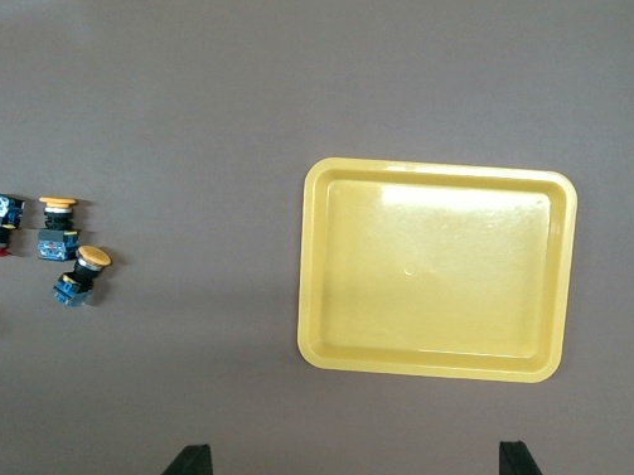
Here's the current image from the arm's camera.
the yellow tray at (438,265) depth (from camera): 63.0 centimeters
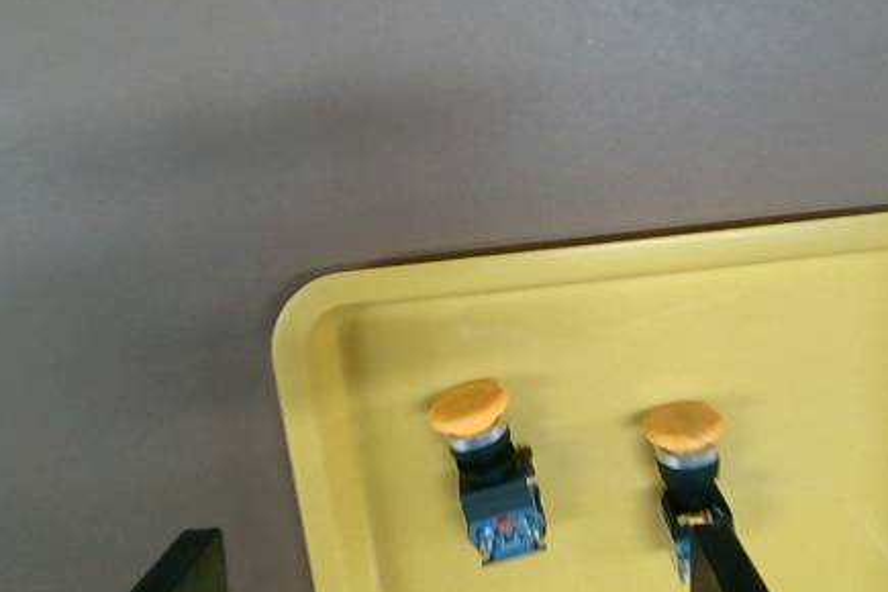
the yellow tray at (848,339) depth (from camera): 38.3 centimeters
